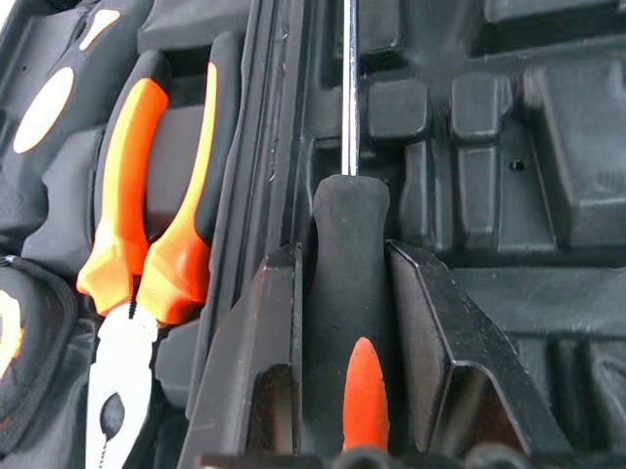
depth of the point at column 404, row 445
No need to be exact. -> 7 cm.
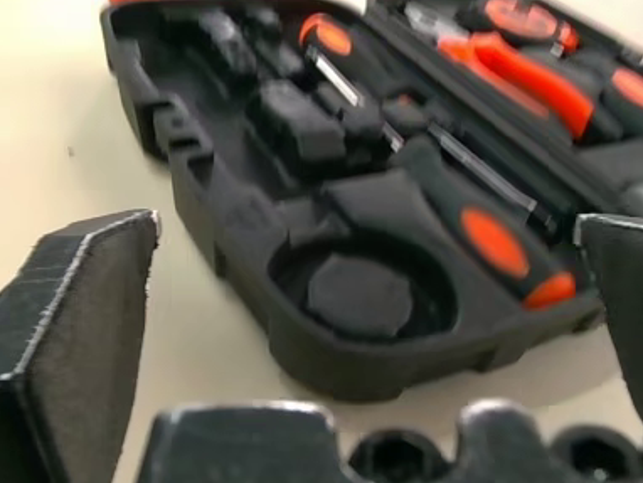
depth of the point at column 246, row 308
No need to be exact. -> 21 cm.
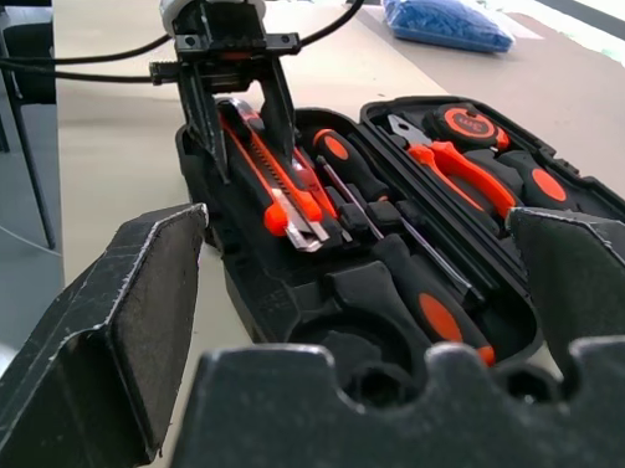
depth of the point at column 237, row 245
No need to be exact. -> 26 cm.
